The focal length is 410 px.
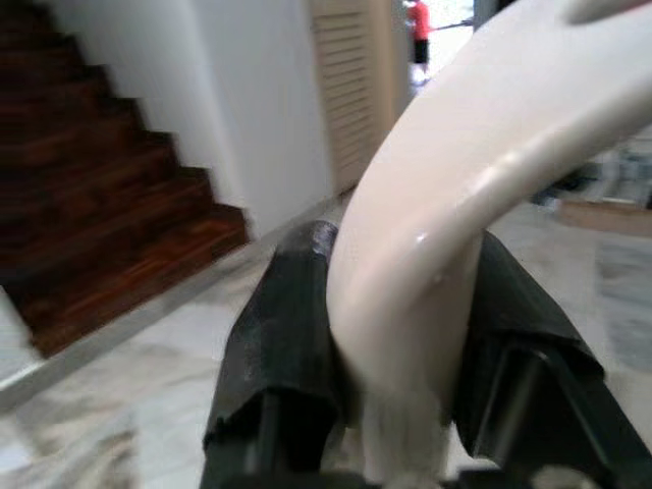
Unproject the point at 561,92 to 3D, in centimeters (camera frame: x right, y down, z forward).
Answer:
(3.2, -2.0, 5.5)

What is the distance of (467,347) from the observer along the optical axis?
6.5 centimetres

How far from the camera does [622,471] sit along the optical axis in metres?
0.07

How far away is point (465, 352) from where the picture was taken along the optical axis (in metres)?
0.07

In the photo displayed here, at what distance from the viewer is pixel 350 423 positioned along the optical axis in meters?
0.07

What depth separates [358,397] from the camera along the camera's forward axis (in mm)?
63

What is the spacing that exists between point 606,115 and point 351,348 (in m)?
0.05

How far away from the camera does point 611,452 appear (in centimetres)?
6.7

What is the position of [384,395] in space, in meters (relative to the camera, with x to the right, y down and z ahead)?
(0.009, 0.024, 0.062)

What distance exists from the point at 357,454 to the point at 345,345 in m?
0.02

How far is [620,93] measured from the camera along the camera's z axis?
5.1 cm

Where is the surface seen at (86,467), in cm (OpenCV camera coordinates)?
(-54.3, 51.6, 93.3)

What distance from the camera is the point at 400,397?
2.46 inches

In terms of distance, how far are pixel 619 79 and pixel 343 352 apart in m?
0.05

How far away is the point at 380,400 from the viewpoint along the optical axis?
63 mm
